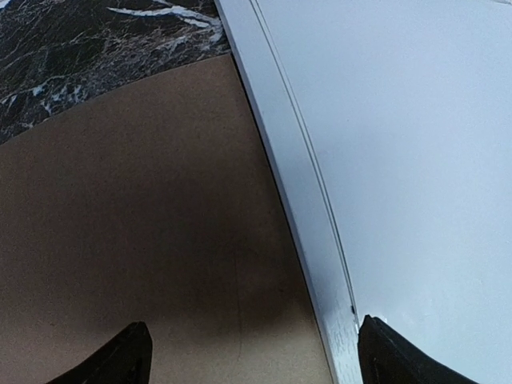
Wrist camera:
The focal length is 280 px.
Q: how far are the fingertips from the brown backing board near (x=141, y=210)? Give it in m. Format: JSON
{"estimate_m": 0.077}
